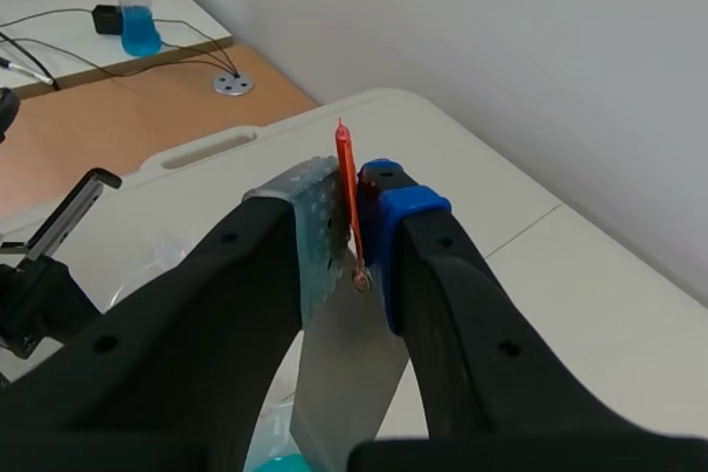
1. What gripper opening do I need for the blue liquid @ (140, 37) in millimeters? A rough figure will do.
60
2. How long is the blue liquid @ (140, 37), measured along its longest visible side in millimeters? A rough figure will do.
91
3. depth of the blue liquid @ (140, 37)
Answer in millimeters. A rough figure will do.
1009
